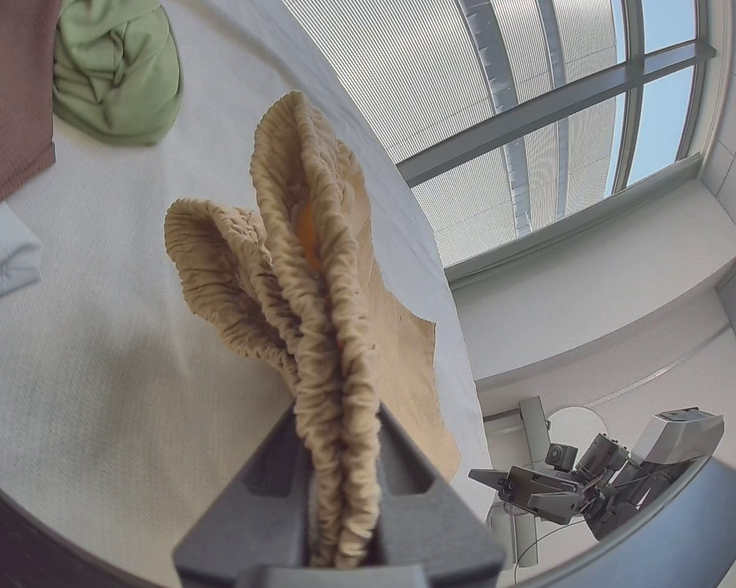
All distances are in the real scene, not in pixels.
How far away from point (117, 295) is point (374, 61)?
1.25 m

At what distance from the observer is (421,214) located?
1393 mm

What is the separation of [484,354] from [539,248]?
89.6 cm

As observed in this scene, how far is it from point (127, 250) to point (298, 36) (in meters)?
0.81

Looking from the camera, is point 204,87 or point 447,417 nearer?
point 204,87

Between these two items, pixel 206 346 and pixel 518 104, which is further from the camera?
pixel 518 104

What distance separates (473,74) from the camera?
975 mm

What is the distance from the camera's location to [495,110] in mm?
1156

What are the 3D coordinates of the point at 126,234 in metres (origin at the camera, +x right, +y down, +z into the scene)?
(-0.121, -0.027, 0.100)

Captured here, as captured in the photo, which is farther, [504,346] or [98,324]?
[504,346]

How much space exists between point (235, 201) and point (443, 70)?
1.28m

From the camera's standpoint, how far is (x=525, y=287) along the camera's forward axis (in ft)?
6.36

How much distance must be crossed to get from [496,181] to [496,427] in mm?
2061

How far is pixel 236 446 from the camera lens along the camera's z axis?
129mm

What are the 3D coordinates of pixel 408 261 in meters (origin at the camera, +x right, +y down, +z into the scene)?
(0.096, -0.076, 0.638)

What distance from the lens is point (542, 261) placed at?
6.251 ft

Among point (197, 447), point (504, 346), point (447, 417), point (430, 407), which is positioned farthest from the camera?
point (504, 346)

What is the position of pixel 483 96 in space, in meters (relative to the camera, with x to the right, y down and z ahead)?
(0.612, -0.956, 1.082)

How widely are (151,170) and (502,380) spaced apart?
2.49 metres

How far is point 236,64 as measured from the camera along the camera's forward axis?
213mm

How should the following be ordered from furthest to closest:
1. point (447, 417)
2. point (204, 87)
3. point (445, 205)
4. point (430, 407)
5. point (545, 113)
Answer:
1. point (445, 205)
2. point (545, 113)
3. point (447, 417)
4. point (430, 407)
5. point (204, 87)

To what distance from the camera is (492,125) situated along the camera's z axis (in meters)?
1.20

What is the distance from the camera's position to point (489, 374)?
6.256 ft
